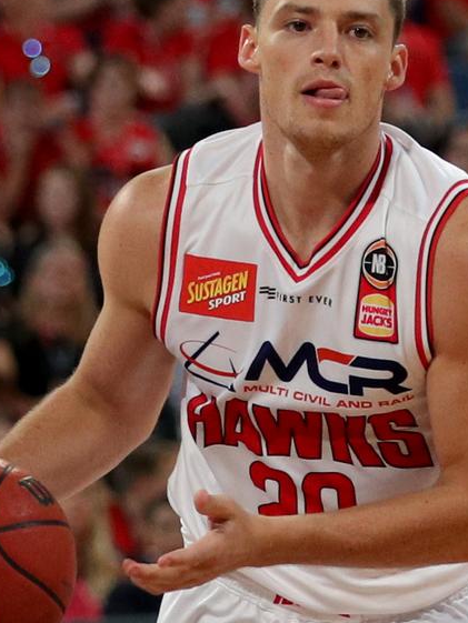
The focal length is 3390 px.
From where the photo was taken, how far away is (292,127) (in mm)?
6929

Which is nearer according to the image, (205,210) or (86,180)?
(205,210)

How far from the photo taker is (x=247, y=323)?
7067 mm

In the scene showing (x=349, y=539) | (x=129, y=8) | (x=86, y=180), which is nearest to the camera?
(x=349, y=539)

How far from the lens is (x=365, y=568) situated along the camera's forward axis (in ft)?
21.3

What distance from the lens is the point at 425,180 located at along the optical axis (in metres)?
7.10

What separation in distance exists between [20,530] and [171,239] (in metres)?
0.99

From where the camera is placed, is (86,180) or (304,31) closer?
(304,31)

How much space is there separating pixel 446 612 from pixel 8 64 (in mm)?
12079

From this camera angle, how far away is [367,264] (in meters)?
6.95

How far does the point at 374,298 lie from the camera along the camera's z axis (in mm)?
6869

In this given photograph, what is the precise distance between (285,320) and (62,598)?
778 millimetres

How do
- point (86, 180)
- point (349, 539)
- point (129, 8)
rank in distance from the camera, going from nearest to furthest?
point (349, 539), point (86, 180), point (129, 8)

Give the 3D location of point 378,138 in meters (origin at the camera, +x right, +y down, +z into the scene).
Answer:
(0.31, -0.37, 7.26)

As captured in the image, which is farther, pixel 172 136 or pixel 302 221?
pixel 172 136

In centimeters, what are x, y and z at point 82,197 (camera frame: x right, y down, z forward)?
(-74, -56, 1653)

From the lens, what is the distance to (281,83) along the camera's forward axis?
6.99 m

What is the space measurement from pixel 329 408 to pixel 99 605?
6382 mm

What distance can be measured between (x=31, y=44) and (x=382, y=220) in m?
12.2

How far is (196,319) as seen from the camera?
717 cm

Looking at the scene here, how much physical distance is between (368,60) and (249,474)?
940mm

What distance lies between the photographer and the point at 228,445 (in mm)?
7230

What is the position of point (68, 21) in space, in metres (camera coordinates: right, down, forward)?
(-0.97, -1.70, 19.89)
